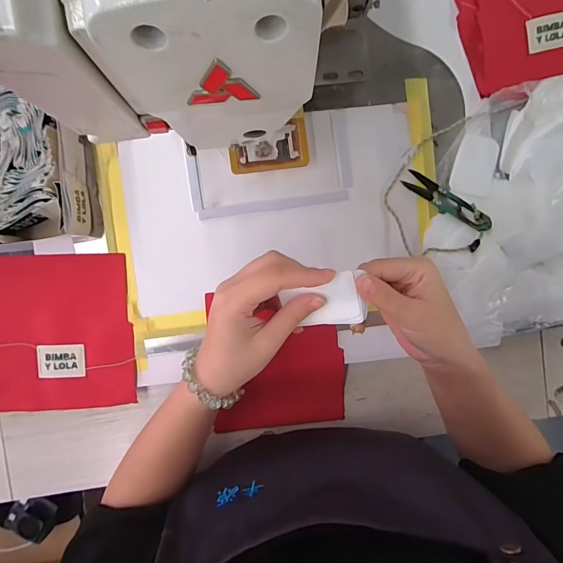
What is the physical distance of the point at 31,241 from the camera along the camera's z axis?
383 millimetres

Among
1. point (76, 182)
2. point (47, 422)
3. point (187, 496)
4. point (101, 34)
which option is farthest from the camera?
point (47, 422)

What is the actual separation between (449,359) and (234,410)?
0.776ft

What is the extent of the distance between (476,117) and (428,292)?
0.242 meters

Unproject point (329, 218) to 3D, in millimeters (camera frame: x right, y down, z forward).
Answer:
(53, -70, 396)

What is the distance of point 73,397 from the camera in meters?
0.384

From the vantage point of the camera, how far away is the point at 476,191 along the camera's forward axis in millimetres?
394

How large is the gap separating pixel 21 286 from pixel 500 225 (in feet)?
1.704

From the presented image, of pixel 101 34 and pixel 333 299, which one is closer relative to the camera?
pixel 101 34

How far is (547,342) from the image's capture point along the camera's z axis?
0.435 metres

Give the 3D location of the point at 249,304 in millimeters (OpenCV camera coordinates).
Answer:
(-22, 16, 248)

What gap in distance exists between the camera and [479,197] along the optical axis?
0.394 metres

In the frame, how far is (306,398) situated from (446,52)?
411 mm

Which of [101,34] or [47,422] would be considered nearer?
[101,34]

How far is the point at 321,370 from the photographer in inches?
15.74

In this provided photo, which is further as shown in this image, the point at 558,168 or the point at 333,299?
the point at 558,168

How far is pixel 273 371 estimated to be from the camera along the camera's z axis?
0.387 m

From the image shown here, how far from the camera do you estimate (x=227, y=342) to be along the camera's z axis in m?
0.257

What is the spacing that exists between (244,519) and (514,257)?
1.210 ft

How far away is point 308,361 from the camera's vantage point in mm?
392

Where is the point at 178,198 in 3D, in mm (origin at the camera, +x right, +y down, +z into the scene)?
(-109, -88, 380)

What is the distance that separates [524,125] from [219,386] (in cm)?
40.3

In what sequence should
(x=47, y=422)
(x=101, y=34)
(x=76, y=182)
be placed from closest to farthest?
(x=101, y=34) → (x=76, y=182) → (x=47, y=422)
